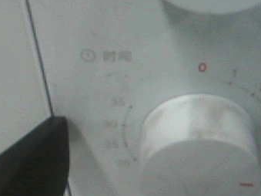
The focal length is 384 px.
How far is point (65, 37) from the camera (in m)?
0.105
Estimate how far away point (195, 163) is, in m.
0.109
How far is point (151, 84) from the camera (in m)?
0.114
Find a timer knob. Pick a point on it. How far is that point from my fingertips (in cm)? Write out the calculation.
Where the fingertips would meet: at (180, 143), depth ≈ 12.0 cm
Timer knob: at (195, 151), depth ≈ 10.6 cm
Forward = object depth − fingertip depth = 10.6 − 12.0 = -1.4 cm
Right of the fingertips ≈ 0.4 cm
Down from the fingertips ≈ -0.1 cm
Distance = √(forward² + right² + down²) = √((-1.4)² + 0.4² + (-0.1)²) = 1.5 cm
